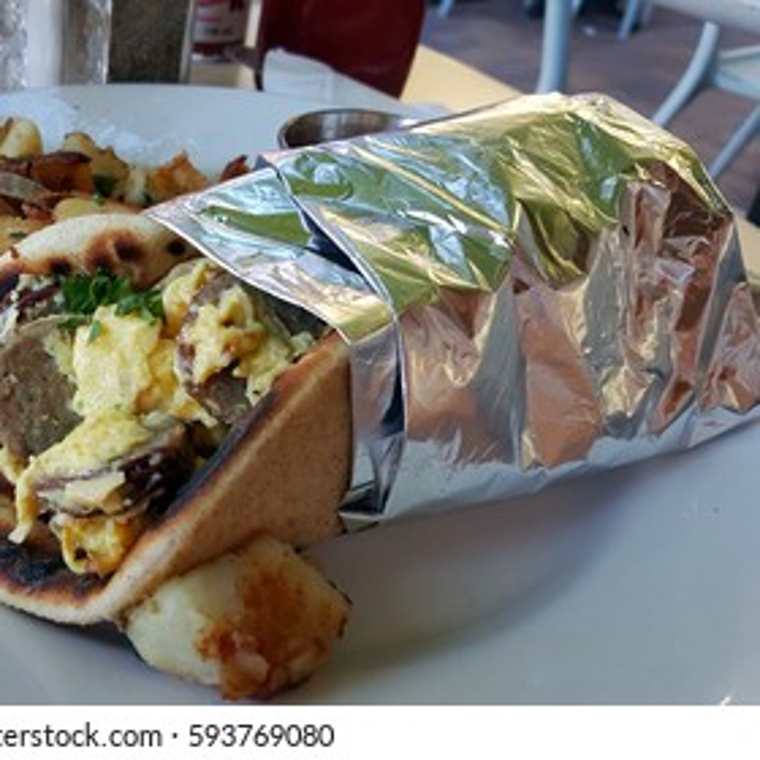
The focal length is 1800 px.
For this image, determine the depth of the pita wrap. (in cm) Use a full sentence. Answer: Relative to the camera, the pita wrap sits at a depth of 37.4 cm.
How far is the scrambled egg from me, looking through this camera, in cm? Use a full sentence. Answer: The camera's distance to the scrambled egg comes out to 40.1 cm.
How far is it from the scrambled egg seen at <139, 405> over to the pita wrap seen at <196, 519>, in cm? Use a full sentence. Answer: The scrambled egg seen at <139, 405> and the pita wrap seen at <196, 519> are 3.8 cm apart.
